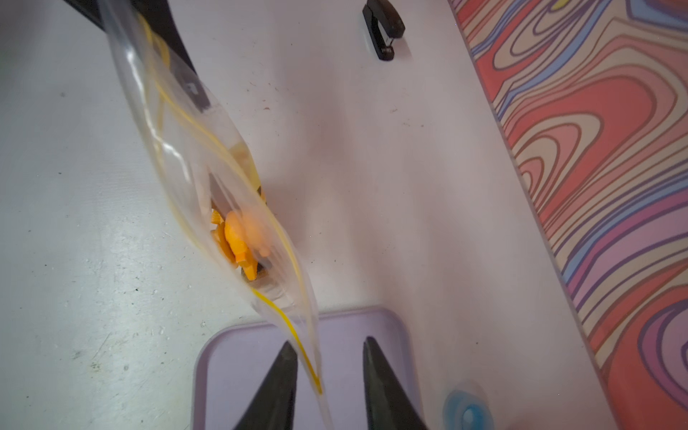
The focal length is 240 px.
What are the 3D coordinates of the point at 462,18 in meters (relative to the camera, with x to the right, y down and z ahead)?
(0.282, -0.400, 0.524)

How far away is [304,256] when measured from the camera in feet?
0.931

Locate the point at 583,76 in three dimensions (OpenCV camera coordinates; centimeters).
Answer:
(37.5, -19.4, 36.1)

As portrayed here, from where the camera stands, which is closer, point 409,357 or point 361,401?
point 361,401

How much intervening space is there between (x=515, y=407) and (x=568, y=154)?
0.357m

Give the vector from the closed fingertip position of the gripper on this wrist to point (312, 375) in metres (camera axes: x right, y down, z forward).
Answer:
(-0.022, 0.101, 0.148)

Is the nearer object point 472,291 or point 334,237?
point 334,237

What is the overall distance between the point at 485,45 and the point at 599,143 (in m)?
0.268

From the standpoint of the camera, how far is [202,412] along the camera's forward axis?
21.9 cm

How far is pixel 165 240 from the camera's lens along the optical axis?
9.90 inches

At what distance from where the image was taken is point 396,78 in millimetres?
410

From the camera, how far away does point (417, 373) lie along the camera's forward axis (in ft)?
0.911

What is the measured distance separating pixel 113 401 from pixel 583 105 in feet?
2.178

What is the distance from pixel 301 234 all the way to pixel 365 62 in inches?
11.64

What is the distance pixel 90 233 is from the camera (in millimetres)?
237

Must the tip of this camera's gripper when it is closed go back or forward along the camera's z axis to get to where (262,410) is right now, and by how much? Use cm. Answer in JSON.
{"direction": "back", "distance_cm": 3.8}

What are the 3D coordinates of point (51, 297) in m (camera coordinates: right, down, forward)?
(-0.254, 0.070, 0.216)

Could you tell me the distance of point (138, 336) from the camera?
22.4 cm

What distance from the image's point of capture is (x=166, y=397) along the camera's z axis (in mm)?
217

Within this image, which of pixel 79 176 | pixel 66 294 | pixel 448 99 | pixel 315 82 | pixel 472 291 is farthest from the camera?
pixel 448 99

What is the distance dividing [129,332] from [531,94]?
2.111 feet

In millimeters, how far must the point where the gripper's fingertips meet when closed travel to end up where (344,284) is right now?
194

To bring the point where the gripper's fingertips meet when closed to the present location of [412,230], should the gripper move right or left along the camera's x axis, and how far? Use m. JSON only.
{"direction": "right", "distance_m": 0.109}

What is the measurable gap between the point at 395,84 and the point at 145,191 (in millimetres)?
385

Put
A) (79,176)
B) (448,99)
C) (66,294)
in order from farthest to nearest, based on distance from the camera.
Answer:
(448,99) → (79,176) → (66,294)

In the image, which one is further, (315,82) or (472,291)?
(315,82)

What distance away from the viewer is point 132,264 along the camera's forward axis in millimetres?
238
